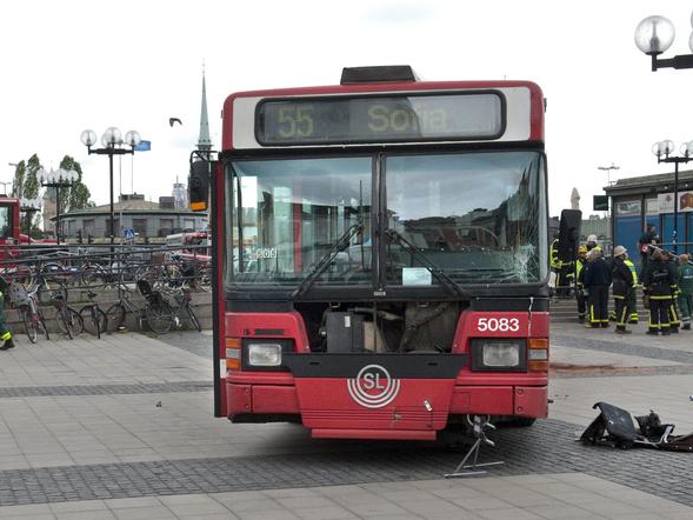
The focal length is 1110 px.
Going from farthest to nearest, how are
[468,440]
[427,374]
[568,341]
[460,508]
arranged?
[568,341] → [468,440] → [427,374] → [460,508]

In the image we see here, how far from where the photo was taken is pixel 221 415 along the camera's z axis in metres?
9.42

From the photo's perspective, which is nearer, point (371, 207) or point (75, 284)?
point (371, 207)

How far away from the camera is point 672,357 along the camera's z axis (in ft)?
60.8

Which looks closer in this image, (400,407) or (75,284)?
(400,407)

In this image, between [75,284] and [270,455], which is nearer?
[270,455]

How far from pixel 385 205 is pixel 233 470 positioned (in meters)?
2.35

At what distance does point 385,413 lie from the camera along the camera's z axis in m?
8.28

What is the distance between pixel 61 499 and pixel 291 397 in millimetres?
1927

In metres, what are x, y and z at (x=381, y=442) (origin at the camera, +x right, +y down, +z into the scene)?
(0.32, 1.64, 9.91)

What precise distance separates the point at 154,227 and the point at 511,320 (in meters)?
49.9

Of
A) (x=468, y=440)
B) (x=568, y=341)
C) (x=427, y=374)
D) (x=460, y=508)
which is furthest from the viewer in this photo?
(x=568, y=341)

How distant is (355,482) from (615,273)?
56.0 ft

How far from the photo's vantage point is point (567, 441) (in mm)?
9816

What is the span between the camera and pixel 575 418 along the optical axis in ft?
37.3

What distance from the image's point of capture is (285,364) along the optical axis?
8.46 metres

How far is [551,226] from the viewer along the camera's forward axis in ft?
28.6

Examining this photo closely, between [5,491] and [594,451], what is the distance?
188 inches

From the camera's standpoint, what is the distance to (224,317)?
30.4ft

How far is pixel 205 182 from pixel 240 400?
5.73ft

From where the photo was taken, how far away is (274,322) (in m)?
8.46

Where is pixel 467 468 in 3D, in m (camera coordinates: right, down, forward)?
(0.92, 1.59, 8.45)

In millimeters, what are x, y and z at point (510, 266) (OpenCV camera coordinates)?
(1242, 49, 8416)
